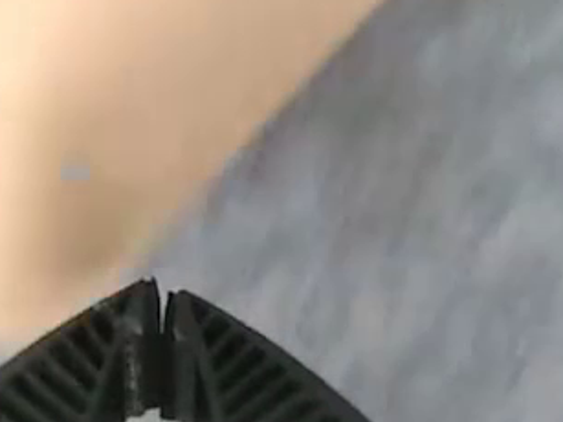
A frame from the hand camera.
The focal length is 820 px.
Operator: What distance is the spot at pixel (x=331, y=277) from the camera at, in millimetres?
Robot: 175 millimetres
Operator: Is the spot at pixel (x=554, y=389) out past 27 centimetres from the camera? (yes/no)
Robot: no
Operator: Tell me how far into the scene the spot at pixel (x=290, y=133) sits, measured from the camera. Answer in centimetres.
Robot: 17.2 centimetres
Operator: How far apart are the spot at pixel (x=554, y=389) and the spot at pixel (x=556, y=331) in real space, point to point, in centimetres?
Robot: 1.3 centimetres
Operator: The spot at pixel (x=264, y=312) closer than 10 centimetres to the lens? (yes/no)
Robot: no
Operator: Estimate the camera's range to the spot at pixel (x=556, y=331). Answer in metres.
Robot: 0.179 metres
